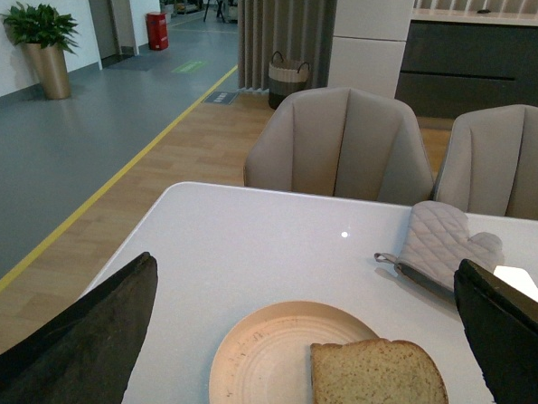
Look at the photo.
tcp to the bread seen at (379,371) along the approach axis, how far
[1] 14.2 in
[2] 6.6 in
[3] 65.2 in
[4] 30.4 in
[2]
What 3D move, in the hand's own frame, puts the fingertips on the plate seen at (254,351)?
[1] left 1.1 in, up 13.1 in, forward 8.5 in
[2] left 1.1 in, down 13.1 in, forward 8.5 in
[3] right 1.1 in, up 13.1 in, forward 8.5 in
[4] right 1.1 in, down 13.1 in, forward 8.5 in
[2]
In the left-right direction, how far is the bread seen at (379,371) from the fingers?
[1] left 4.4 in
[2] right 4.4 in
[2]
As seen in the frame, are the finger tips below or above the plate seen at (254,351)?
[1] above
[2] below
[1]
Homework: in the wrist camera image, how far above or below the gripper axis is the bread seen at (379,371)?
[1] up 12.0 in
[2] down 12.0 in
[2]
